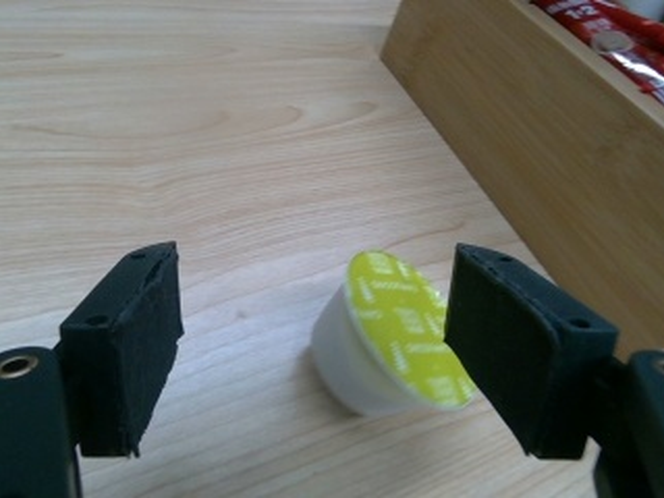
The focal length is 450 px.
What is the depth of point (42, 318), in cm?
15.0
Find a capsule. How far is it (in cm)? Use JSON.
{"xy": [393, 335], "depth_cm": 12.5}
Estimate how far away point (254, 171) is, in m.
0.21
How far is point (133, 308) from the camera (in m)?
0.07
